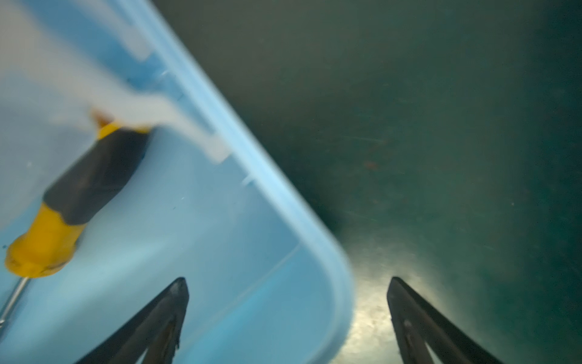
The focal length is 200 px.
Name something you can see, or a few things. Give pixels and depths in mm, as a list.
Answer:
- yellow-black screwdriver (78, 195): 105 mm

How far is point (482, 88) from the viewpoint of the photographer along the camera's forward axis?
0.120 m

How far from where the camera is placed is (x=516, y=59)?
0.119m

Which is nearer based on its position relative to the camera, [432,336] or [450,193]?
[432,336]

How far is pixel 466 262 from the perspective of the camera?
4.90 inches

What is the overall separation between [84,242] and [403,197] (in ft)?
0.672

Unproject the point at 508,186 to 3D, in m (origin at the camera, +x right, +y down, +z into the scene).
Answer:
(0.132, 0.004, 0.122)

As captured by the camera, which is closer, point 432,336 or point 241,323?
point 432,336

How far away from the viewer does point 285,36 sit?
0.123 metres

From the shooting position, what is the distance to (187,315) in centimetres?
13.0

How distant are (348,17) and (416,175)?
9.8 cm

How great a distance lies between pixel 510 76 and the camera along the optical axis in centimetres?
11.9

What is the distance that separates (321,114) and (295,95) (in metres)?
0.019

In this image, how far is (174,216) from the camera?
129mm

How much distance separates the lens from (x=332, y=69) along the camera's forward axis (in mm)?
123

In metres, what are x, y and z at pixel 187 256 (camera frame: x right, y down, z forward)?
(-0.064, 0.046, 0.129)

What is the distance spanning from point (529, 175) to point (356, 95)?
0.112 m
